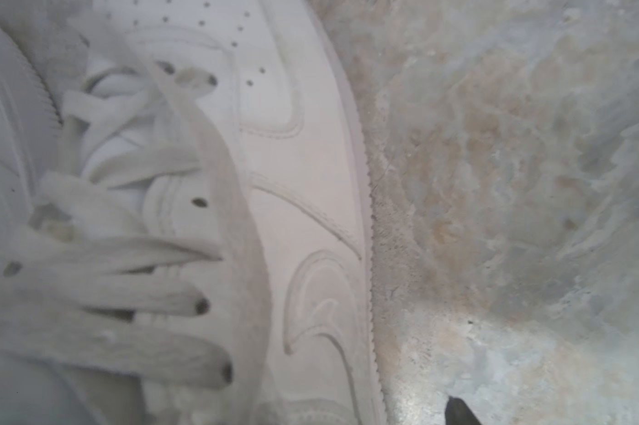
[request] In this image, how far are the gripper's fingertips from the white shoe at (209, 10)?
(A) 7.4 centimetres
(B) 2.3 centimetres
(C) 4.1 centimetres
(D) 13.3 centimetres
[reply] (D)
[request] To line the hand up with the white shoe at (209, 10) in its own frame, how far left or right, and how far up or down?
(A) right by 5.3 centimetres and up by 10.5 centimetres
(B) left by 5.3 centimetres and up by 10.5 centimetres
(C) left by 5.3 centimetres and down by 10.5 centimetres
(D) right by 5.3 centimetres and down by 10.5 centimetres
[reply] (B)
